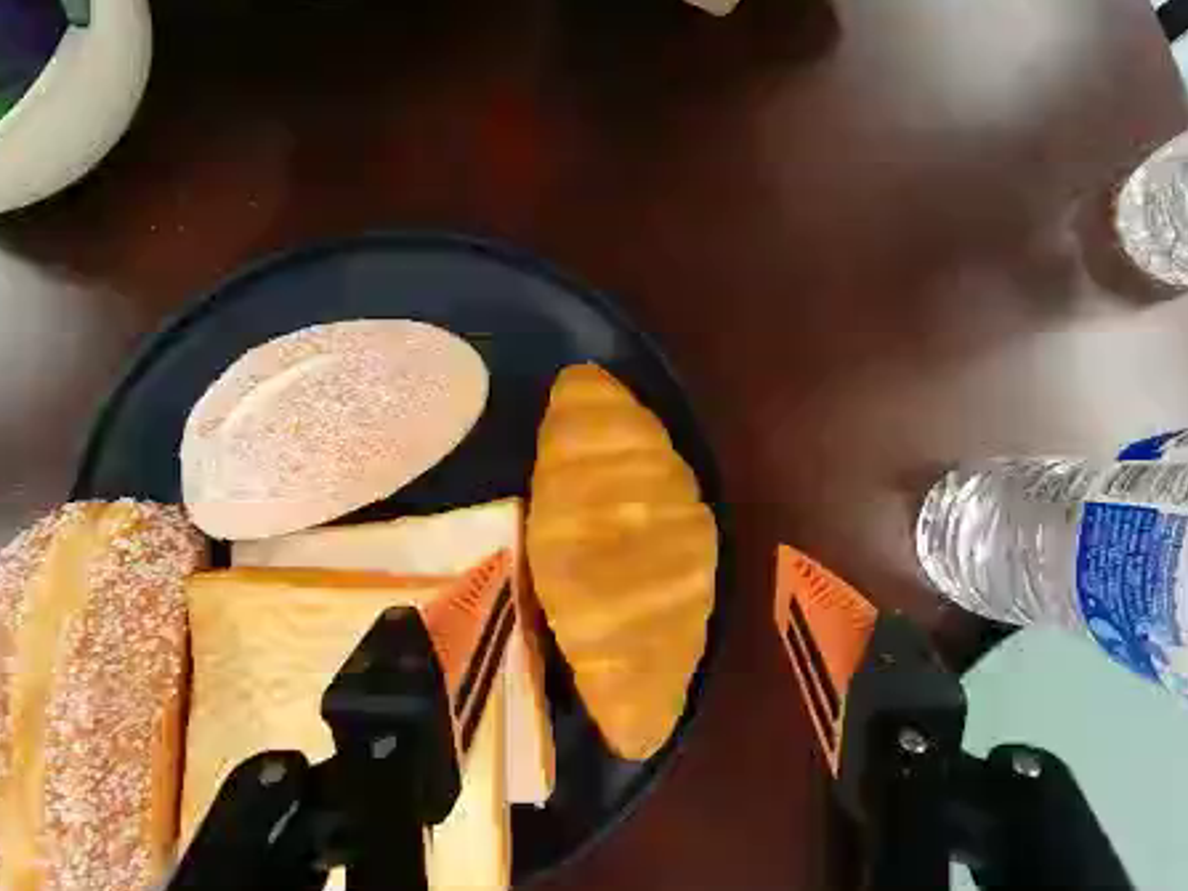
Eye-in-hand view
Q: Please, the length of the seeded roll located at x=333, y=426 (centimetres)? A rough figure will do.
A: Looks like 11 cm.
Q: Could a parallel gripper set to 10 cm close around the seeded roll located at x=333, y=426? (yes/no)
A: Yes.
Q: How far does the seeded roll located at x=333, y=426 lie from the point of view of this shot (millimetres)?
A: Close to 205 mm.
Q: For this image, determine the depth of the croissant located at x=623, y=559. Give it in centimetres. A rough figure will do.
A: About 21 cm.
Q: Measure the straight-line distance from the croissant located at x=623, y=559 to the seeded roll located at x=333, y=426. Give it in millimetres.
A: Estimated: 104 mm.
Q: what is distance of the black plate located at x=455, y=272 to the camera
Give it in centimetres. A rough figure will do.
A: Estimated at 25 cm.
